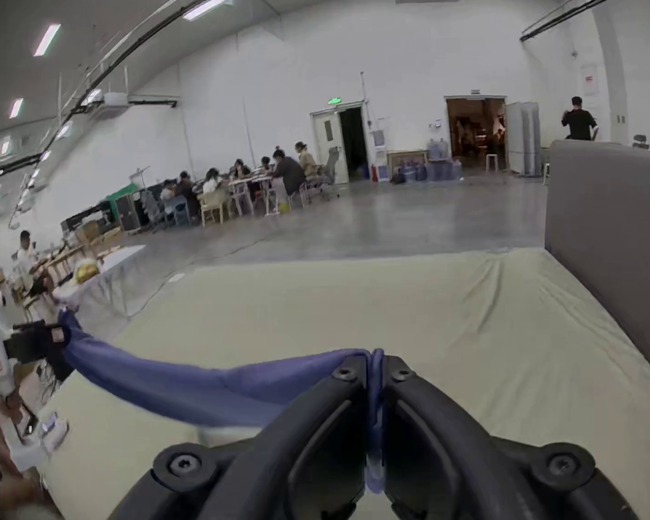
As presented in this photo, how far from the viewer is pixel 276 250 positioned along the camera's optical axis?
3151mm

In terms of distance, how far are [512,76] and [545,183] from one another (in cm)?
316.6

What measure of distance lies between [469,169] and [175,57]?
985.3 centimetres

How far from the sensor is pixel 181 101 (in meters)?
6.926

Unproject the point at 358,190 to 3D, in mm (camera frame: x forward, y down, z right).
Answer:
(5876, -1614, 743)

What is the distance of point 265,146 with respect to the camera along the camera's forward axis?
694.9 centimetres

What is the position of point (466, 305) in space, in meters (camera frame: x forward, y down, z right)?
(0.746, 0.152, 0.445)

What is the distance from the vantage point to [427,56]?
4.845m

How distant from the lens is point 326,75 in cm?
571.0

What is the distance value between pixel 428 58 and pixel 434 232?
5.263m

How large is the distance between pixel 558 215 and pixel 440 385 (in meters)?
0.840

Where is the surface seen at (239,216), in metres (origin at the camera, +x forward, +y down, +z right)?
(5.600, -0.930, -1.914)

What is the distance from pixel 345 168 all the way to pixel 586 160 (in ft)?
21.652

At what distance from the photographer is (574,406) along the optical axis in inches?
12.49

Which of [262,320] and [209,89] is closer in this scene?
[262,320]

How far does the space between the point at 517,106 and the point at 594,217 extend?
596.3 centimetres

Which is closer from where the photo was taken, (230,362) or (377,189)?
(230,362)

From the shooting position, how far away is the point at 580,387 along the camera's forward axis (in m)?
0.344

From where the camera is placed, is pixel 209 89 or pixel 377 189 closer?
pixel 377 189

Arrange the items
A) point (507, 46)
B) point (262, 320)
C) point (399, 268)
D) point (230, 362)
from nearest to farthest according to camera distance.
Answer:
1. point (230, 362)
2. point (262, 320)
3. point (399, 268)
4. point (507, 46)

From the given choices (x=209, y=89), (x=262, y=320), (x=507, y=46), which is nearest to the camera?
(x=262, y=320)

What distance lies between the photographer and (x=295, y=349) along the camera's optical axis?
0.762 meters

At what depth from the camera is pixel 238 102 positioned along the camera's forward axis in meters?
6.547
